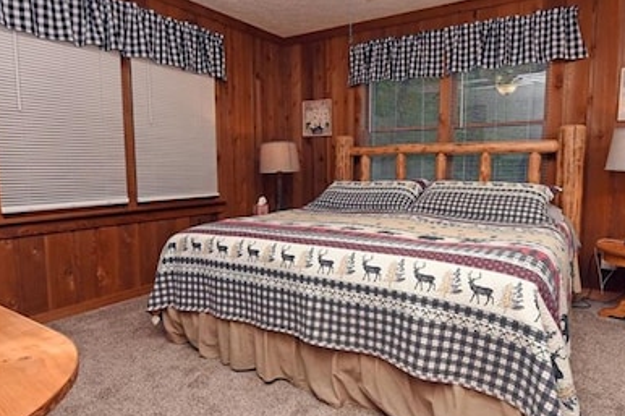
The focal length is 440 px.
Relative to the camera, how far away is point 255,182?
4.56 m

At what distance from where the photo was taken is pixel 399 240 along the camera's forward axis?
2.07 m

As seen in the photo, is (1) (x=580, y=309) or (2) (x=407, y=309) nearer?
(2) (x=407, y=309)

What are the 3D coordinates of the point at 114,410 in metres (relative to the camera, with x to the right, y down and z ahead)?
(-0.85, 0.88, 1.92)

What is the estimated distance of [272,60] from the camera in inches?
182

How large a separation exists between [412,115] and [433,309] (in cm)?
271

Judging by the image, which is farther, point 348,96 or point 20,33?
point 348,96

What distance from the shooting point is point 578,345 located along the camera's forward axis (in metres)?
2.43

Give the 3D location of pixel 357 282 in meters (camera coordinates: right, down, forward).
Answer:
(0.19, 0.32, 1.83)

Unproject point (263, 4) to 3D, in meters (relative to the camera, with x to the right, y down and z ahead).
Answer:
(-0.41, -1.72, 3.75)

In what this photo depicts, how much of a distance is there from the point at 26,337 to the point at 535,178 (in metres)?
3.29

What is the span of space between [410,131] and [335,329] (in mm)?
2610

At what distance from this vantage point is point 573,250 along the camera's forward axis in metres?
2.79

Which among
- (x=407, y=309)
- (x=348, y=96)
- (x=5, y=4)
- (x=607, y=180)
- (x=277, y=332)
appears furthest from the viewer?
(x=348, y=96)

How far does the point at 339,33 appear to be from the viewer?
4.31m

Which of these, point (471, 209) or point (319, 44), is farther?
point (319, 44)

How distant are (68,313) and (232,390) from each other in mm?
1660

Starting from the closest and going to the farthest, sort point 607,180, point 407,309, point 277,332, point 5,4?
1. point 407,309
2. point 277,332
3. point 5,4
4. point 607,180

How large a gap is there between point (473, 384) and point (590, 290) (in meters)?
2.32

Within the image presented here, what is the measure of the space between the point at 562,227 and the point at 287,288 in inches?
69.6

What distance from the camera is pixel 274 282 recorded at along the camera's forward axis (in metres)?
2.08

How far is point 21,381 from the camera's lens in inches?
26.4

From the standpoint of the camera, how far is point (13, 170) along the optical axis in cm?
278
